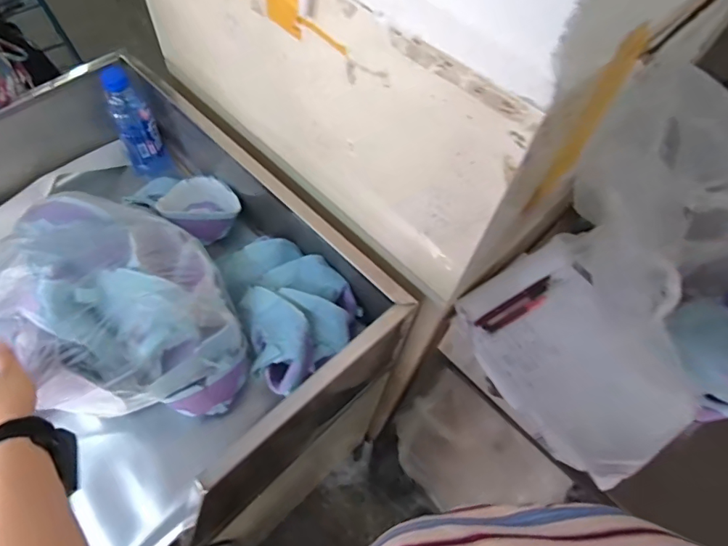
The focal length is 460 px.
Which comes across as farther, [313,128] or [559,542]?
[313,128]

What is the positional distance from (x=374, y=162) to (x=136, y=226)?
1.163 feet

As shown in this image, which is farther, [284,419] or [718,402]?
[718,402]

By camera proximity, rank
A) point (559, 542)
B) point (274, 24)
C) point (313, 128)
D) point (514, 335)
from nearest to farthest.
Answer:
point (559, 542) → point (274, 24) → point (313, 128) → point (514, 335)

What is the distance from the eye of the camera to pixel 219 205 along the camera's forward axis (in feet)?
2.727

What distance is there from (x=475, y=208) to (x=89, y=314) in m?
0.459

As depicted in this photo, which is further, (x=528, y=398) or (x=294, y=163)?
(x=294, y=163)

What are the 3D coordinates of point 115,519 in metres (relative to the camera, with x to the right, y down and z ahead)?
(-0.338, 0.335, 0.594)

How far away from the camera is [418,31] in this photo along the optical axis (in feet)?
1.250

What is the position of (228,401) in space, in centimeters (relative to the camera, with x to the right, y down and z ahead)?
(-19.7, 18.4, 64.2)

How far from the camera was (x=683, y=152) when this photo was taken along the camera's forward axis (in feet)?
1.895

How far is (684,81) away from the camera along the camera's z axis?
0.520 m

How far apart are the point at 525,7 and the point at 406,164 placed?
191 mm

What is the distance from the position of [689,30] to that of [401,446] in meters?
0.797

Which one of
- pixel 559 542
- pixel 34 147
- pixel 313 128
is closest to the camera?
pixel 559 542

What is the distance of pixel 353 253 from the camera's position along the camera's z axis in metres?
0.621

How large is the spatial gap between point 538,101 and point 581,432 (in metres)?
0.421

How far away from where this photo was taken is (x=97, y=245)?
0.608m

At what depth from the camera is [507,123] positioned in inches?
14.41

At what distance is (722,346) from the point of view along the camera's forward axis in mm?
618

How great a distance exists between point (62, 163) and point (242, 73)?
17.65 inches

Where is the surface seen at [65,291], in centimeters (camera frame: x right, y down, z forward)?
(-35.5, 2.2, 51.4)

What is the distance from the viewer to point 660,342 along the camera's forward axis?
0.610 m
